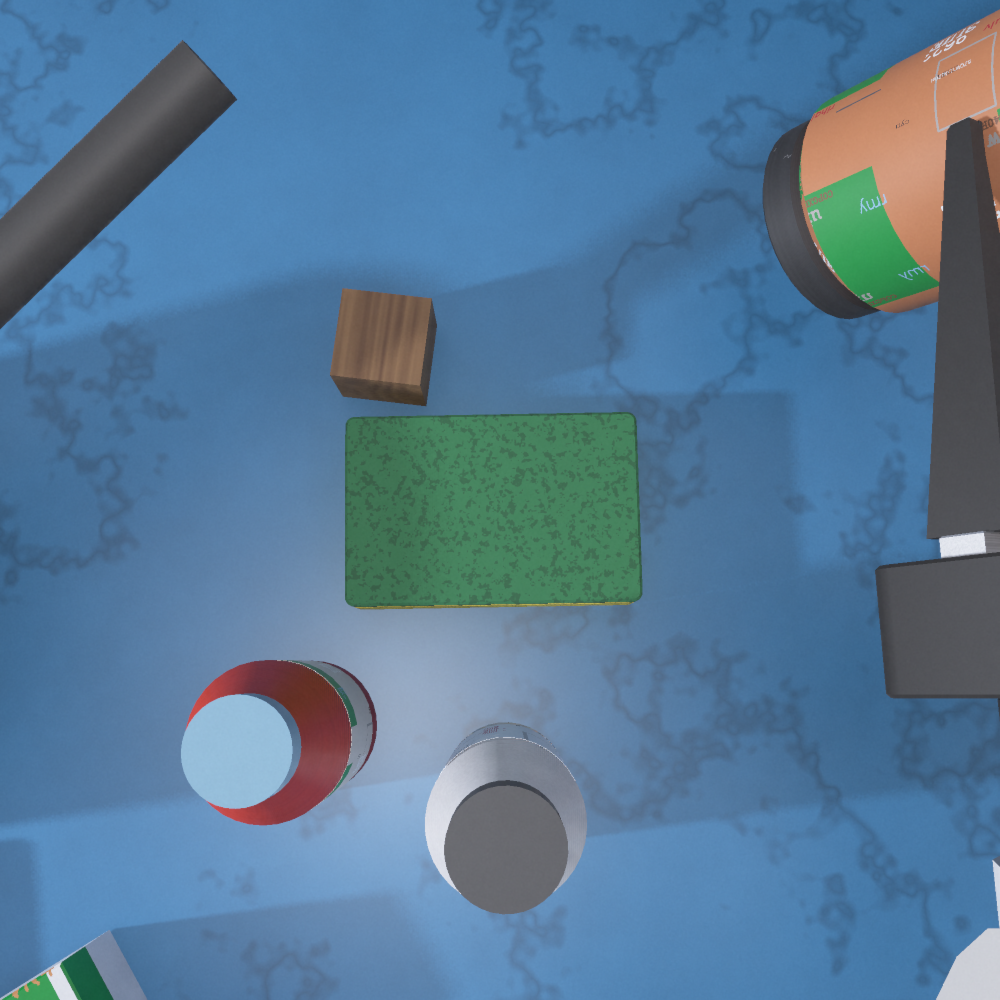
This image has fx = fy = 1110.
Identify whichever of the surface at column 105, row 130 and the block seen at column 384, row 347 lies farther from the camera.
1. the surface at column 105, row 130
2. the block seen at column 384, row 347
2. the block seen at column 384, row 347
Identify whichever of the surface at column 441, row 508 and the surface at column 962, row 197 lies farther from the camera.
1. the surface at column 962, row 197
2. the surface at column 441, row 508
2. the surface at column 441, row 508
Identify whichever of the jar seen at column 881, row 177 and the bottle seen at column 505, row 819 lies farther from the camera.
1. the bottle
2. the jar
2. the jar
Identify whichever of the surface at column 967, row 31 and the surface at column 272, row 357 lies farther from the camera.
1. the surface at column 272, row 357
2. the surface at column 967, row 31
1. the surface at column 272, row 357
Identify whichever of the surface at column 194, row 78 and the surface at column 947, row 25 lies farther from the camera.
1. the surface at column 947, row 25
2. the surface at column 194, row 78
1. the surface at column 947, row 25
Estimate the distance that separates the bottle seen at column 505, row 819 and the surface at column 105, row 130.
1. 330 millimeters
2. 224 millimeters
2. 224 millimeters
